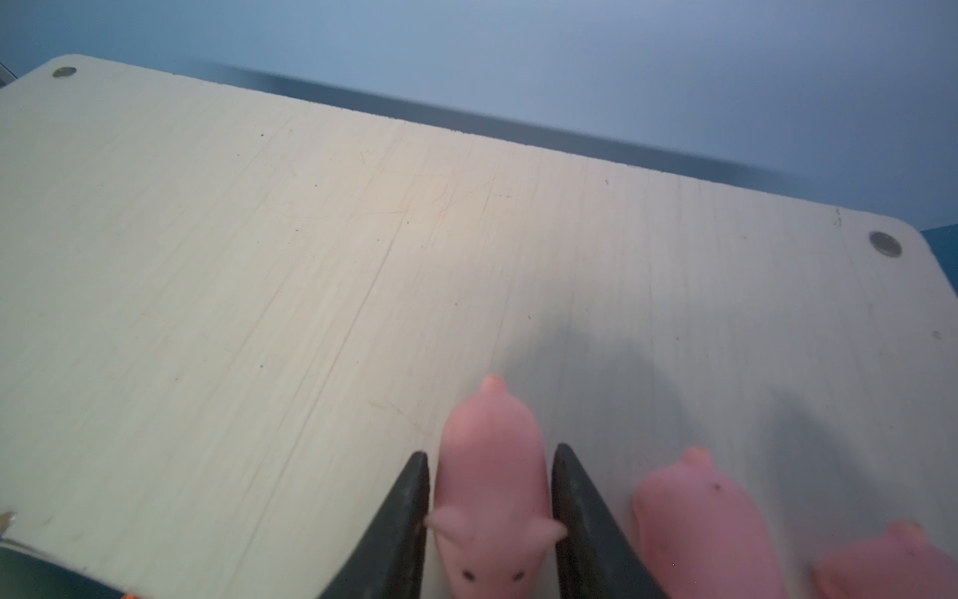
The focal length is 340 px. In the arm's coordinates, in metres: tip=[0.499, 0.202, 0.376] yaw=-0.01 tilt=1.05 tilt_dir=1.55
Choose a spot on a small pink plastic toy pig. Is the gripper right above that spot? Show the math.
Small pink plastic toy pig: at (500, 560)
Going straight down, the gripper lands at: (477, 470)
Offset right in the image: about 0.004 m
Offset up in the image: about -0.018 m
Image right, in the arm's axes = (cos(yaw), sin(yaw)) = (cos(-0.01), sin(-0.01)) = (1.000, -0.010)
Image up, in the arm's axes = (-sin(yaw), cos(yaw)) = (0.010, 1.000)
Move = offset right * image right + offset up * image up = 0.004 * (1.000, -0.010) + (-0.018) * (0.010, 1.000) = (0.004, -0.018) m
New position = tip + move = (0.499, 0.202) + (0.004, -0.018) = (0.503, 0.184) m
Length of the move = sqrt(0.004^2 + (-0.018)^2) = 0.018 m
Lined up (within 0.02 m)? 0.018 < 0.02, so yes
